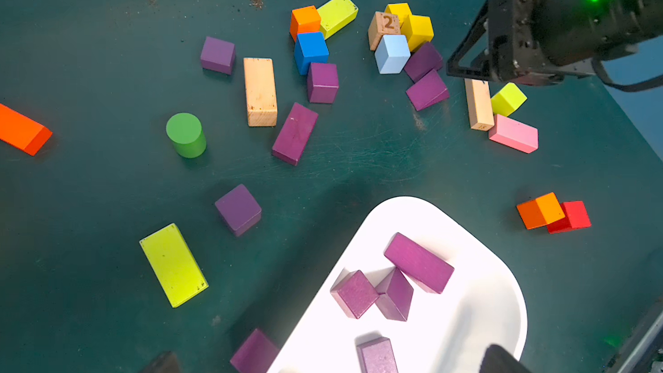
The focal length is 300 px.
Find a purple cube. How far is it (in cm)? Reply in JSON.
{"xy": [408, 254], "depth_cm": 29.5}
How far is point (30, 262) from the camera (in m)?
0.239
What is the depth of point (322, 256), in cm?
29.5
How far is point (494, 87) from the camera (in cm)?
41.2
